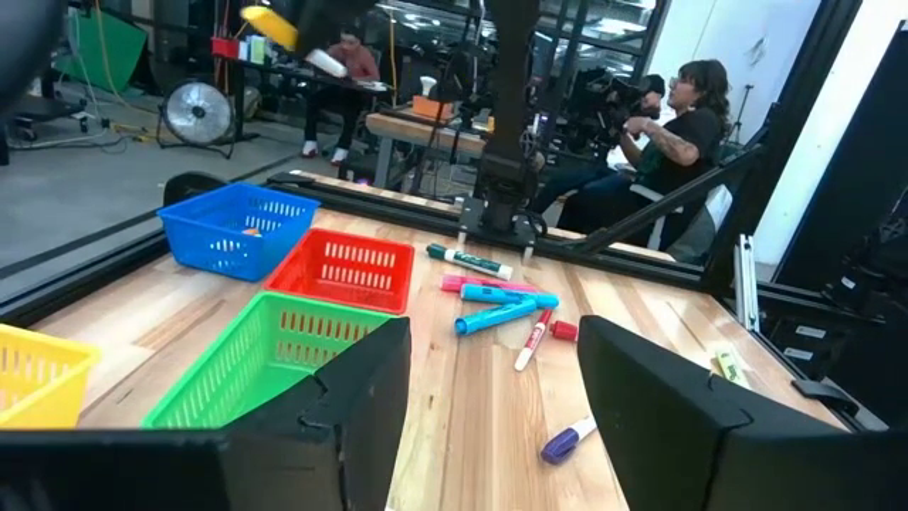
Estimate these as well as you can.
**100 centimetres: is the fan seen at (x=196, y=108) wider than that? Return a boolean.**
false

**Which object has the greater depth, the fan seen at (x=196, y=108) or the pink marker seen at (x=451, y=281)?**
the fan

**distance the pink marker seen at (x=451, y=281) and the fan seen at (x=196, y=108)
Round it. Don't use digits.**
three hundred seventy-two centimetres

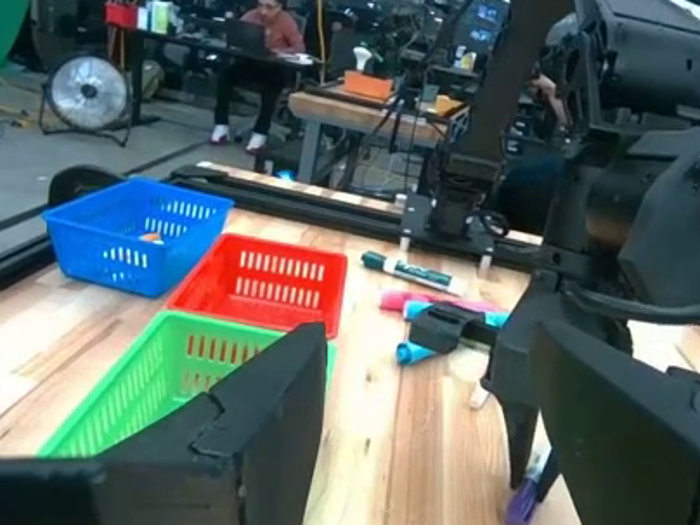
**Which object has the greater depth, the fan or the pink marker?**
the fan

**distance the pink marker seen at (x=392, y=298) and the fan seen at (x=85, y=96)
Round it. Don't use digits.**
three hundred seventy-two centimetres

